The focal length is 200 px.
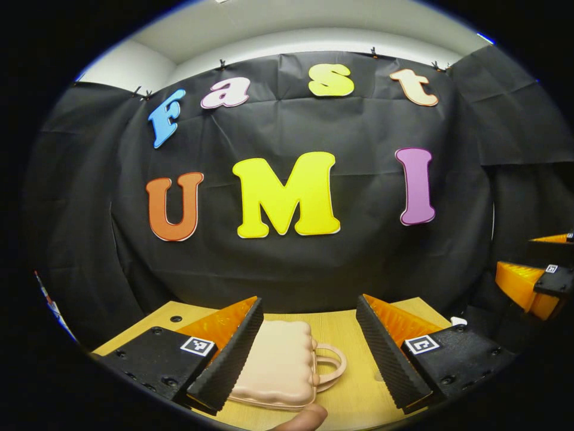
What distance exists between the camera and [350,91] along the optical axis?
0.557 meters

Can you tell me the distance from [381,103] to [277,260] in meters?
0.767

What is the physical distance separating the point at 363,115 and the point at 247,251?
68.8 cm

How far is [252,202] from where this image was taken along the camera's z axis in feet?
2.001

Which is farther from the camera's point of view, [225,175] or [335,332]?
[225,175]

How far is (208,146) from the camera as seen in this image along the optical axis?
2.091 feet

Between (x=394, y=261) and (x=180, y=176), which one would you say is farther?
(x=180, y=176)

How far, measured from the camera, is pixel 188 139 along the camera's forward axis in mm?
649

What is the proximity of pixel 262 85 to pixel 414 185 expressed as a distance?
74.8 cm

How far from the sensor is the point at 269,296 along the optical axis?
0.623 m

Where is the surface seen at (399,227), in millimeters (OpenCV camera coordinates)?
(376, 44, 552)

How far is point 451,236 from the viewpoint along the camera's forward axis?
51.7cm

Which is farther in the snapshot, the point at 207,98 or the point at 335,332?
the point at 207,98

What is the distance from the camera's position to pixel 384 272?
56.8 cm

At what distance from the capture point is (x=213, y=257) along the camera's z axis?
0.641m

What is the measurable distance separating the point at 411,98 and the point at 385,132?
0.824ft

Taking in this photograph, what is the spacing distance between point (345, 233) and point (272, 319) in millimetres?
431

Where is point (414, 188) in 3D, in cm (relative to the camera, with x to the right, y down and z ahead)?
(43.2, -10.7, 53.4)

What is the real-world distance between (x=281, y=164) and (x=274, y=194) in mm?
114

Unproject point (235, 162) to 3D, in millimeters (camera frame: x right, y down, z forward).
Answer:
(-184, -206, 619)

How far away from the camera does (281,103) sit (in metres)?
0.597
